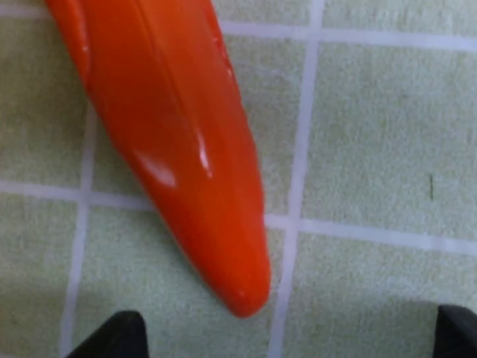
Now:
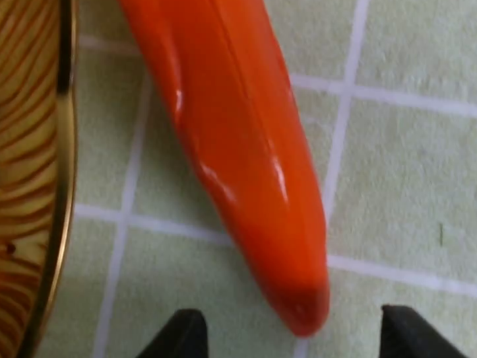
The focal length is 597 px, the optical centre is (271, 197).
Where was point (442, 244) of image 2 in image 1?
[433, 198]
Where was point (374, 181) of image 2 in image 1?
[351, 133]
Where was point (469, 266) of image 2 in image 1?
[466, 221]
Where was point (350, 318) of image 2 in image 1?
[336, 288]
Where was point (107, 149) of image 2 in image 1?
[62, 124]
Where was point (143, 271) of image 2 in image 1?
[110, 252]
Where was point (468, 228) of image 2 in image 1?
[463, 177]
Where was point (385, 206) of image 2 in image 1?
[366, 161]
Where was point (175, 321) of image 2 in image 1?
on the gripper
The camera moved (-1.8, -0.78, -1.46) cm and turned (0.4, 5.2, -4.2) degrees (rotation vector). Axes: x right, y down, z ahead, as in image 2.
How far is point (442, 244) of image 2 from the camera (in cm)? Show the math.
Match in image 1: (433, 198)
Lens distortion: small
Without the rotation = (433, 198) rotated by (-0.4, -5.2, 4.2) degrees = (375, 212)
Shift in x = 375 - 442 = -67 px
Pixels from centre = 375 - 271 = 104 px
Depth = (focal length * move right - pixels from centre * move ahead) / shift = (597 * (-1.8) - 104 * (-1.46)) / (-67) = (-1074.6 - (-151.84)) / (-67) = -922.76 / (-67) = 13.8 cm
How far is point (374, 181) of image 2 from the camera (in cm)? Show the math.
Match in image 1: (351, 133)
Lens distortion: small
Without the rotation = (351, 133) rotated by (-0.4, -5.2, 4.2) degrees = (301, 142)
Shift in x = 301 - 374 = -73 px
Pixels from centre = 301 - 271 = 30 px
Depth = (focal length * move right - pixels from centre * move ahead) / shift = (597 * (-1.8) - 30 * (-1.46)) / (-73) = (-1074.6 - (-43.8)) / (-73) = -1030.8 / (-73) = 14.1 cm
